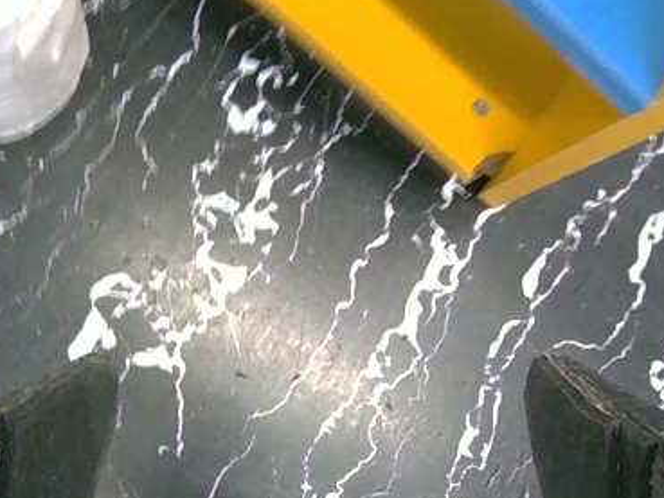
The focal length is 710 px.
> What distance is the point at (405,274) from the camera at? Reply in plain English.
Approximately 38 centimeters.
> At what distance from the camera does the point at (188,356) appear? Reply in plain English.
Somewhere near 34 centimeters.
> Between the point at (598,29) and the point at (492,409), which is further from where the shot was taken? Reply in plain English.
My answer is the point at (492,409).
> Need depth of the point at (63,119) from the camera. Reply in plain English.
That's 35 centimeters.
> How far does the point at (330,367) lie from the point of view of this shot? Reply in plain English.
36 centimeters.
